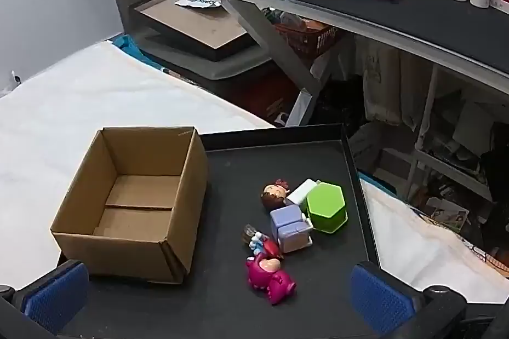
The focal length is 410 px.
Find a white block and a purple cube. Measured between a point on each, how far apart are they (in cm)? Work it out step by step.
White block: pixel (302, 191), depth ~ 53.4 cm
Purple cube: pixel (289, 224), depth ~ 49.1 cm
Gap across the image ~ 4.4 cm
Depth gap = 53.4 - 49.1 = 4.3 cm
Straight-line distance = sqrt(gap across the image**2 + depth gap**2) = sqrt(4.4**2 + 4.3**2) = 6.2 cm
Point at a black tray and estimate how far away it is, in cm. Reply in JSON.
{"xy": [234, 313], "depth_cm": 45.7}
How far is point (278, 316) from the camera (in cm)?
44.6
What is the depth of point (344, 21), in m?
0.515
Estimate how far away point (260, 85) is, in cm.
104.8
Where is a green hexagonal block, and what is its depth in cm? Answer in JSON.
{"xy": [326, 206], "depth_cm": 49.0}
